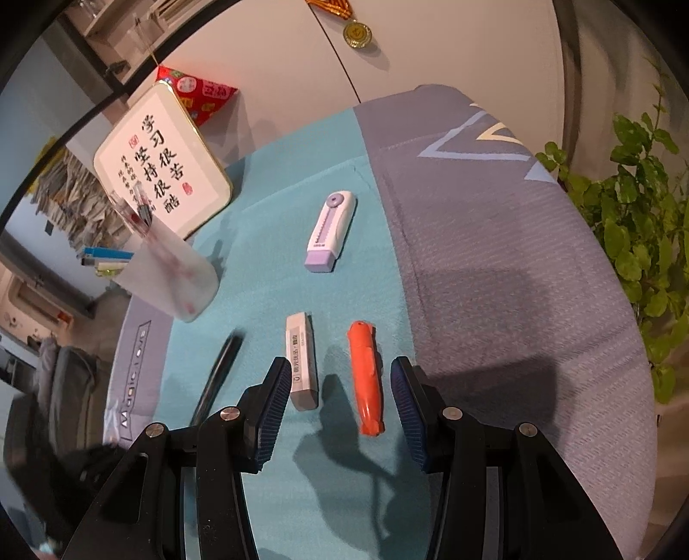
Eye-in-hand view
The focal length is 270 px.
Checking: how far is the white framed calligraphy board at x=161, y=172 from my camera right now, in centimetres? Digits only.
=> 29.0
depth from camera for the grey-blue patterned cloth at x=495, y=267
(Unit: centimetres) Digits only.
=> 14.7
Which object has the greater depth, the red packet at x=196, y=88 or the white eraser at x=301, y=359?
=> red packet
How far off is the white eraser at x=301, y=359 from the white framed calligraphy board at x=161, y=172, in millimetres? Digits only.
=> 348
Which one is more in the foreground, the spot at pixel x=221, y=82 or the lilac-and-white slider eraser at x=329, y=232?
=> lilac-and-white slider eraser at x=329, y=232
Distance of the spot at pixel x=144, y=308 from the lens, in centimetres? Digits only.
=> 31.3
